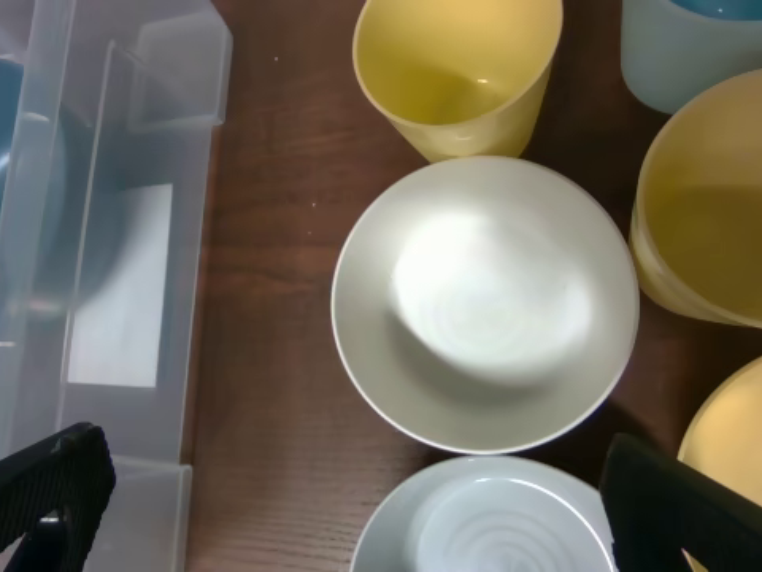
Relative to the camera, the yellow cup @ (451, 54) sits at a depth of 24.4cm.
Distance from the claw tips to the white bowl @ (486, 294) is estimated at 16.7cm.
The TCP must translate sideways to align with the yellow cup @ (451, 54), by 4.7cm to the right.
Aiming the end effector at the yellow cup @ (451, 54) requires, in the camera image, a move up.
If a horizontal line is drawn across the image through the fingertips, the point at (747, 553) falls below it.
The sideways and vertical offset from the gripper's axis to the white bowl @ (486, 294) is 6.4cm to the right and 3.5cm down.
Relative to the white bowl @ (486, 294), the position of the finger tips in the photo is lower.
